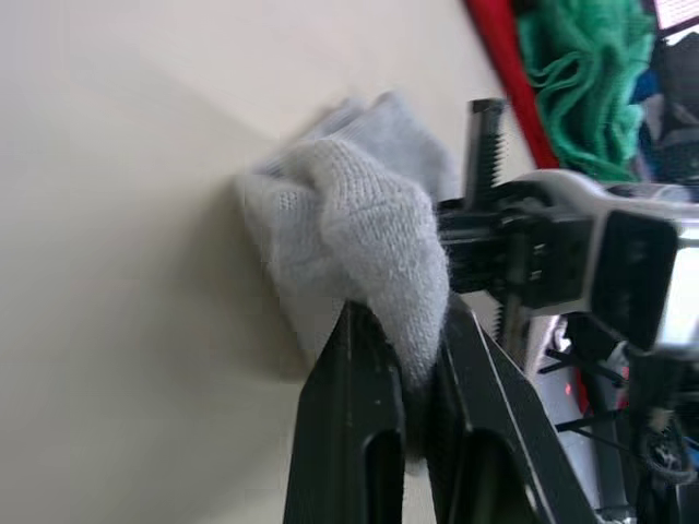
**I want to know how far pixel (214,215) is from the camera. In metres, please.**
0.127 metres.

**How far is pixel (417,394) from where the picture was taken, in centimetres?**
6.6 centimetres.

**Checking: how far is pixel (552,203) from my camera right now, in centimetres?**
15.6 centimetres.

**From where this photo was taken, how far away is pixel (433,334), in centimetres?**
6.5 centimetres.

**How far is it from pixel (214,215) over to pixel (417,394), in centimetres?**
8.6 centimetres.

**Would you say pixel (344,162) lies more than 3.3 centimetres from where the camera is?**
Yes.

